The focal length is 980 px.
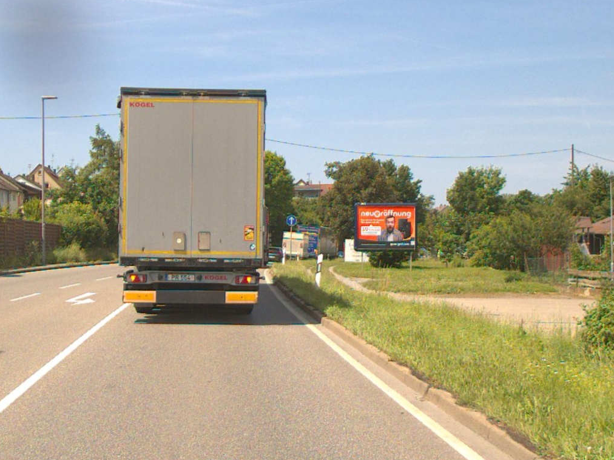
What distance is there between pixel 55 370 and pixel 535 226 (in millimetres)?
48308

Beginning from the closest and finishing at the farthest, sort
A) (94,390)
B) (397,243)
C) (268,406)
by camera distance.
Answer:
(268,406)
(94,390)
(397,243)

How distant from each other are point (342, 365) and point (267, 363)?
91 cm

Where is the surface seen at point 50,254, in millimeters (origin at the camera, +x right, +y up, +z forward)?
(-13172, -1214, 49535)

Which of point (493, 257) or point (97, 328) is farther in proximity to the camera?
point (493, 257)

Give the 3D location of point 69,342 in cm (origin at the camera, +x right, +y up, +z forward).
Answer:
(-344, -156, 1397)

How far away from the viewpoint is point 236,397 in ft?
30.4

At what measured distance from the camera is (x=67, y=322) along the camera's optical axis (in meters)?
17.0

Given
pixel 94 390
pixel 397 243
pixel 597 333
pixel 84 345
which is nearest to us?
pixel 94 390

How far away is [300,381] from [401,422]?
7.90 ft

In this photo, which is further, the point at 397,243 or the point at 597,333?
the point at 397,243

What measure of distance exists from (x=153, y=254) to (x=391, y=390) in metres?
7.63

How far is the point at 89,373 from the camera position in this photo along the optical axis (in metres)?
11.0

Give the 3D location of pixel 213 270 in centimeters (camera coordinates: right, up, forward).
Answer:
(-195, -81, 2025)

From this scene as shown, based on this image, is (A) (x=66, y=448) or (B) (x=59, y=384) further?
(B) (x=59, y=384)

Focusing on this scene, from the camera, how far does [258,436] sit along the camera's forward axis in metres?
7.58

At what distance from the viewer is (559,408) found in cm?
764

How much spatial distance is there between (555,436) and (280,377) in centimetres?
466

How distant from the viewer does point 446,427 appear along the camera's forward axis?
8154 millimetres

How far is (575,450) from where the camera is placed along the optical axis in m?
6.34

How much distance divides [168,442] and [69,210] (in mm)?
51558

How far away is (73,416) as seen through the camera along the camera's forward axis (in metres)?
8.31

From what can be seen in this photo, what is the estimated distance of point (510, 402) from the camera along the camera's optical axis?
8151mm
